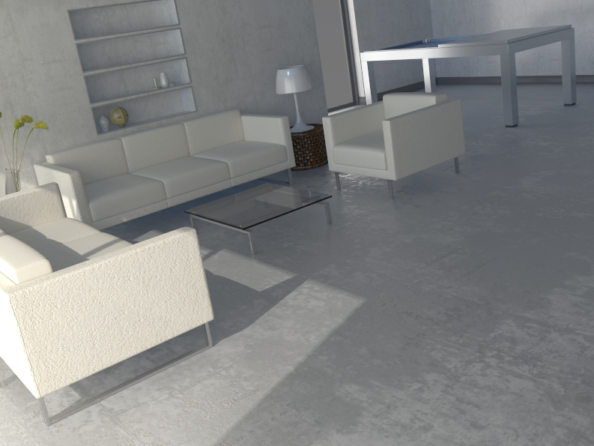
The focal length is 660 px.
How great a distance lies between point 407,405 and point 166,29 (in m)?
4.24

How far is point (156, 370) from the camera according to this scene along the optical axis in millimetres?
2948

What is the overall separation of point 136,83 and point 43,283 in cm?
359

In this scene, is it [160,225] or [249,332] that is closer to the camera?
[249,332]

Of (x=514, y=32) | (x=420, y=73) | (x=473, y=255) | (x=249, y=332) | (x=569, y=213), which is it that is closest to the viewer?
(x=249, y=332)

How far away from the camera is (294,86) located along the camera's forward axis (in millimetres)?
5972

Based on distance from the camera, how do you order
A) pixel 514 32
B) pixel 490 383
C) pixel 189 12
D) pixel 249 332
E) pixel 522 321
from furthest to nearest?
pixel 514 32
pixel 189 12
pixel 249 332
pixel 522 321
pixel 490 383

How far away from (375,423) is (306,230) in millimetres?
2240

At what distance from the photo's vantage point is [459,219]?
4240mm

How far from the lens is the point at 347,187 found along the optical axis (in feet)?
17.6

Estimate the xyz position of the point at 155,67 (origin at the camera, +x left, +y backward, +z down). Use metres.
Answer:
(1.25, -5.87, -1.37)

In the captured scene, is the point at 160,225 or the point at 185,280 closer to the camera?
the point at 185,280

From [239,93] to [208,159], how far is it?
1045mm

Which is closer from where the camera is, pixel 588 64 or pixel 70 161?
pixel 70 161

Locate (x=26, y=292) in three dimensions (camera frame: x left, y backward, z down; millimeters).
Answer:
(1002, -2501, 258)

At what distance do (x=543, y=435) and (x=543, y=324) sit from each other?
76cm

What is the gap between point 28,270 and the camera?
8.46 ft

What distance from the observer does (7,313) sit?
8.32 feet

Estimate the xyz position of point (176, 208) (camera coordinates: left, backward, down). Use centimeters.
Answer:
(100, -555, -12)

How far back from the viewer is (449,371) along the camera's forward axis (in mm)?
2600

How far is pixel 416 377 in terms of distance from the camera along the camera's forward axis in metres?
2.60

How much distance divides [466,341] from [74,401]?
1668mm

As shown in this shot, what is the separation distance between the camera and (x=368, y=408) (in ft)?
8.05
